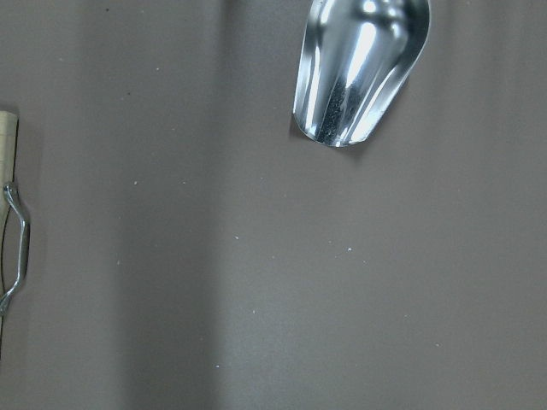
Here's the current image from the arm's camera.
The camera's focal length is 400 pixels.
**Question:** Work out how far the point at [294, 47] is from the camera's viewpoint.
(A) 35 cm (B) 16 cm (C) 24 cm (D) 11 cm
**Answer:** (A) 35 cm

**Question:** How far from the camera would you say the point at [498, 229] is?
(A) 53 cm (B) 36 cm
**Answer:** (B) 36 cm

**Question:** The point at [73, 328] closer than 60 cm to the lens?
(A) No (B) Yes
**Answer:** (B) Yes

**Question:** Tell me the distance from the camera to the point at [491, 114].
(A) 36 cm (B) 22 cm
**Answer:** (A) 36 cm

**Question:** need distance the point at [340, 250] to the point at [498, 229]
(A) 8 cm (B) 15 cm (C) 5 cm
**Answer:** (B) 15 cm

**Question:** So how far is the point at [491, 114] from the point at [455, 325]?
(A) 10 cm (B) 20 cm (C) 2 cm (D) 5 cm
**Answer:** (B) 20 cm

